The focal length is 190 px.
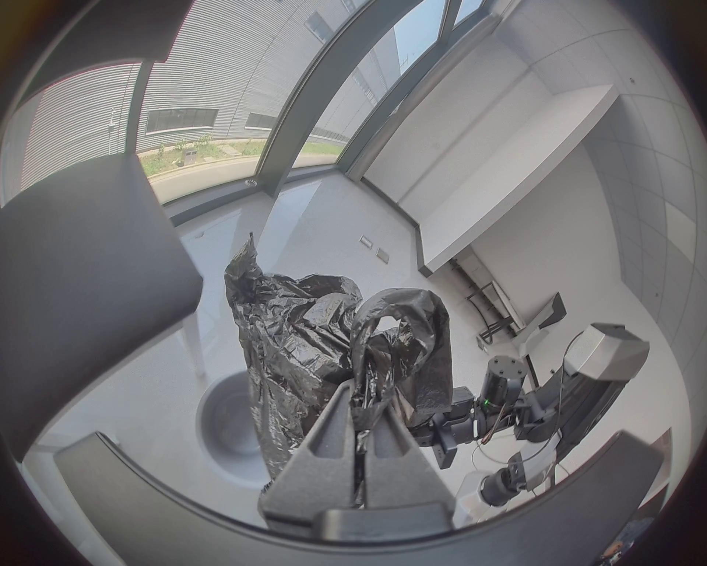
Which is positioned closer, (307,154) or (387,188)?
(307,154)

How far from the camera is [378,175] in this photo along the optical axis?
236.0 cm

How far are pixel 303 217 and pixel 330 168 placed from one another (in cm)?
113.2

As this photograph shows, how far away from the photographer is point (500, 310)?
8.930ft

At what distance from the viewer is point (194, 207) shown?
0.64m

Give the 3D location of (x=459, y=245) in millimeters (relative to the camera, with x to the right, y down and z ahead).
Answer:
(944, -343, 1539)

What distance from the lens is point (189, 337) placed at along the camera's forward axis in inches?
17.69

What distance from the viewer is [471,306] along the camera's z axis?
2.30 metres

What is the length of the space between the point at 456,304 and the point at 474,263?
38.22 inches

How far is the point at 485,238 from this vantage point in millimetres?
2281

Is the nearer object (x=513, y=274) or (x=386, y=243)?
(x=386, y=243)

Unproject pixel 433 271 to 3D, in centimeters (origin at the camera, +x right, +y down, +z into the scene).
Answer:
(76.5, -13.0, 174.1)

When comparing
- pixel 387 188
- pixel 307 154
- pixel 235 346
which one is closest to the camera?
pixel 235 346

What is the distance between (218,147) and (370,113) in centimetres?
188.4

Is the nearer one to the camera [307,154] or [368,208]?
[307,154]

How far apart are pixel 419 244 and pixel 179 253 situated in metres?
2.28

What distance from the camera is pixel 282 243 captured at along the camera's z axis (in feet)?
3.01

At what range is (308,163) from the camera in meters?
1.51

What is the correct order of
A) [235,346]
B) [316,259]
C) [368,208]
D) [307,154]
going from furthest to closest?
[368,208] → [307,154] → [316,259] → [235,346]

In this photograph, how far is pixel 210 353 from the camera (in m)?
0.47

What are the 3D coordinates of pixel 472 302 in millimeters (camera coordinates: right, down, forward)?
(1666, 247, 2391)

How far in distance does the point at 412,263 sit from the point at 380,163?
148.9 cm

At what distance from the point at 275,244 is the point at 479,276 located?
281.8 centimetres
